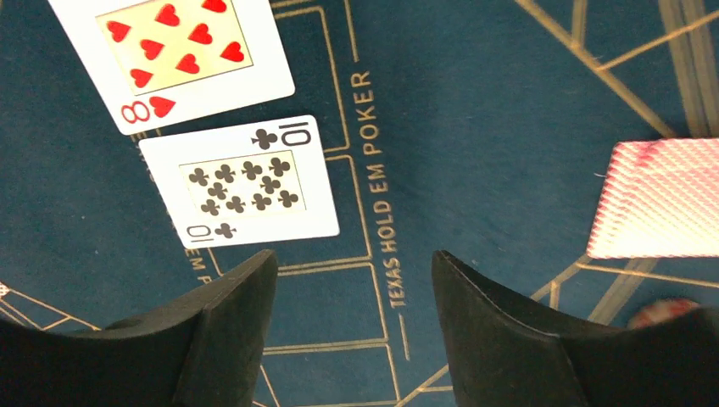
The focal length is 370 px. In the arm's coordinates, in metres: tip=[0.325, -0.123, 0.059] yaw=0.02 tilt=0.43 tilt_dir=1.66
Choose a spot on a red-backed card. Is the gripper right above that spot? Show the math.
Red-backed card: pixel (667, 228)
Spot straight below the gripper: (359, 209)
Gap right in the image ≈ 0.153 m
Gap up in the image ≈ -0.005 m
Image right, in the arm's axes = (cos(yaw), sin(yaw)) = (cos(0.02), sin(0.02)) = (1.000, 0.020)
Image up, in the arm's axes = (-sin(yaw), cos(yaw)) = (-0.020, 1.000)
Move = gap right * image right + gap up * image up = 0.153 * (1.000, 0.020) + (-0.005) * (-0.020, 1.000) = (0.153, -0.002) m
New position = tip + move = (0.325, -0.123) + (0.153, -0.002) = (0.478, -0.125) m
Distance to move = sqrt(0.153^2 + (-0.002)^2) = 0.153 m
Lined up (within 0.02 m)? 0.153 >= 0.02, so no
